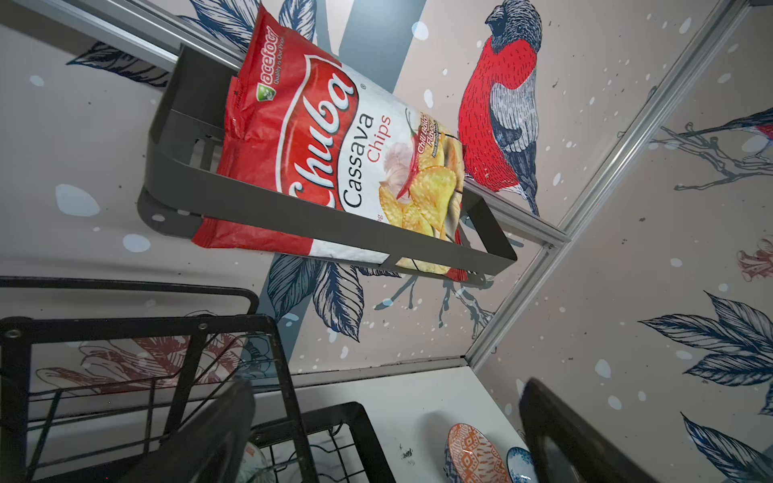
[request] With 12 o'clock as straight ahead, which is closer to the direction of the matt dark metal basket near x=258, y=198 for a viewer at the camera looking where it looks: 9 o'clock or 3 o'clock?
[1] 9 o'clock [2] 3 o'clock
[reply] [1] 9 o'clock
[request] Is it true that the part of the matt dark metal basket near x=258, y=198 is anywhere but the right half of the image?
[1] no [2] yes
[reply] [2] yes
